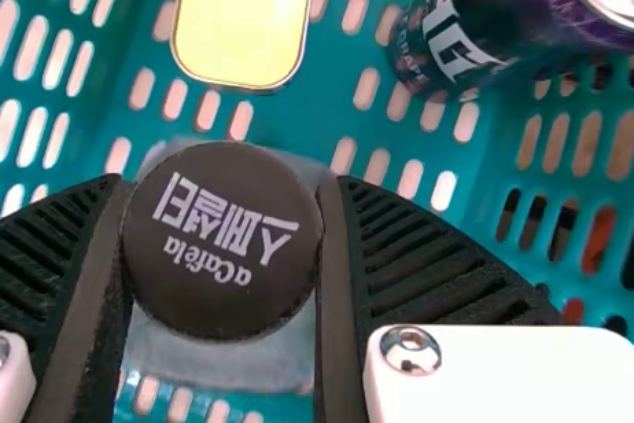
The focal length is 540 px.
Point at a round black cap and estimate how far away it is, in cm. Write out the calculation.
Location: (221, 225)
Edges: (122, 241), (319, 241)
Size in pixels = 319 − 122 = 197 px
Real size ≈ 3.8 cm
Distance = focal length × real size / size in pixels = 540 × 3.8 / 197 = 10.4 cm
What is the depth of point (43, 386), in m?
0.069
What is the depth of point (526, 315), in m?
0.080
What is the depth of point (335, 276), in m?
0.092
